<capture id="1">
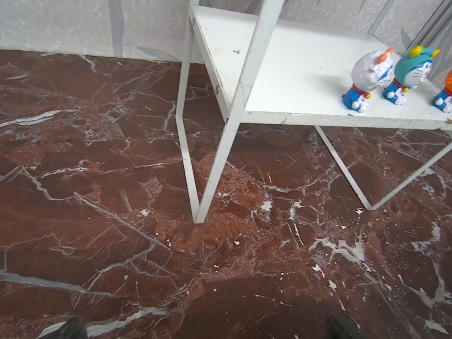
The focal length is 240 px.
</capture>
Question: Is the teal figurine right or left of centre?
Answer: Right.

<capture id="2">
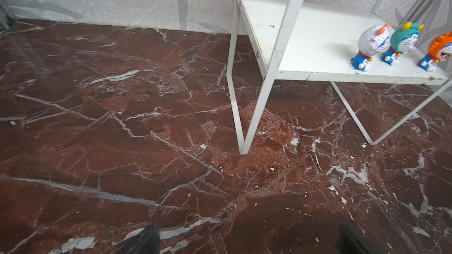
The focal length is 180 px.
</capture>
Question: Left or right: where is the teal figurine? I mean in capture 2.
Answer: Right.

